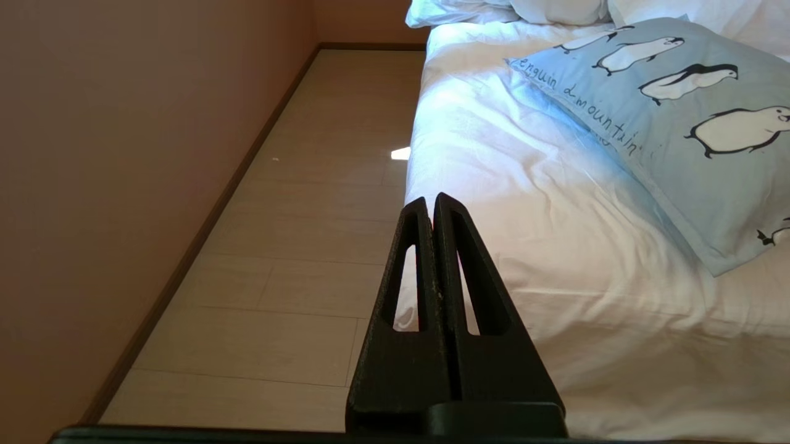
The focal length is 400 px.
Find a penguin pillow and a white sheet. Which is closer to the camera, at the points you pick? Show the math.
Penguin pillow: pixel (676, 91), depth ≈ 55.1 cm
White sheet: pixel (662, 338), depth ≈ 49.8 cm
Depths: 49.8 < 55.1
Answer: white sheet
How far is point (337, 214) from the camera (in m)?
1.435
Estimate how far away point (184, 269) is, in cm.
123.2
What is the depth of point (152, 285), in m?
1.106
